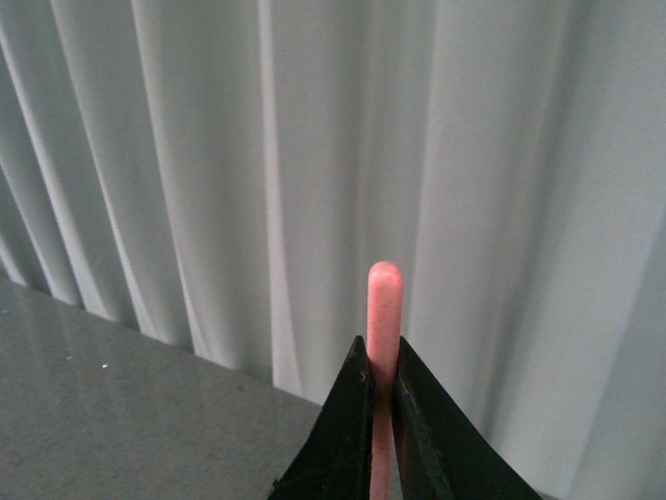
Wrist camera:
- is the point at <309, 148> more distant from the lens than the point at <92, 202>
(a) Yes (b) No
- (b)
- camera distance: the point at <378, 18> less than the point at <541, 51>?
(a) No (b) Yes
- (a)
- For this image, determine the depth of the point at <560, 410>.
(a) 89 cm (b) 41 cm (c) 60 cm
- (b)
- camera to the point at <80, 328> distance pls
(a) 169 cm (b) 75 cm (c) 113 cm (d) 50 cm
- (b)
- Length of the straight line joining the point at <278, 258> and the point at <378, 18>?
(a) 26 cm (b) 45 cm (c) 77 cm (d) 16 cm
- (a)
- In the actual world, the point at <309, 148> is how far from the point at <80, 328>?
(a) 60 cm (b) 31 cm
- (a)
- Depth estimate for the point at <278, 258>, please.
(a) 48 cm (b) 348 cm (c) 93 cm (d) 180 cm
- (a)
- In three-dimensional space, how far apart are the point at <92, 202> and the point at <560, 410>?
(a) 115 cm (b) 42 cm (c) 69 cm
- (c)
